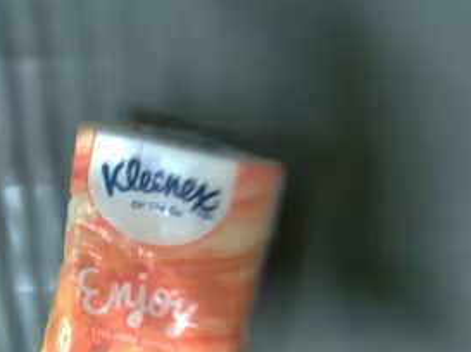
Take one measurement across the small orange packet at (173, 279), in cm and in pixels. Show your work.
Physical size ≈ 4.7 cm
Edges: (64, 253), (252, 299)
Size in pixels = sqrt((252 - 64)^2 + (299 - 253)^2) = 194 px
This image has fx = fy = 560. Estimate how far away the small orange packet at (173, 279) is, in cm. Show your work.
Depth = focal length * physical size / size in pixels = 560 * 4.7 / 194 = 13.6 cm
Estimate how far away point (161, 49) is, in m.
0.163
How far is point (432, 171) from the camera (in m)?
0.160
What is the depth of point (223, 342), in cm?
13.4
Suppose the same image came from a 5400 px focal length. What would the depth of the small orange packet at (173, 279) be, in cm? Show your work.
Depth = focal length * physical size / size in pixels = 5400 * 4.7 / 194 = 130.8 cm
